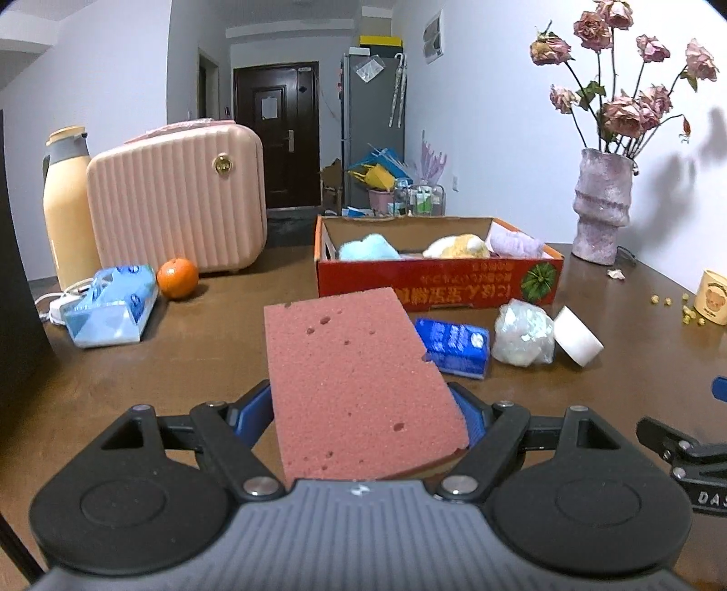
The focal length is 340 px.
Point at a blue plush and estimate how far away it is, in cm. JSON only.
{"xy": [375, 247], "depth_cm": 39.2}
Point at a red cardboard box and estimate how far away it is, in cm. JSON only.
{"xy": [425, 284], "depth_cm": 39.4}
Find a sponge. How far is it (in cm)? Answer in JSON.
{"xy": [362, 409], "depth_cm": 12.0}
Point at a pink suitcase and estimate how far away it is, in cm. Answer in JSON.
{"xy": [182, 189], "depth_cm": 44.1}
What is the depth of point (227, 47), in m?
3.333
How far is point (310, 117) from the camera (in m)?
4.169
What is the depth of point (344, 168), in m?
2.931
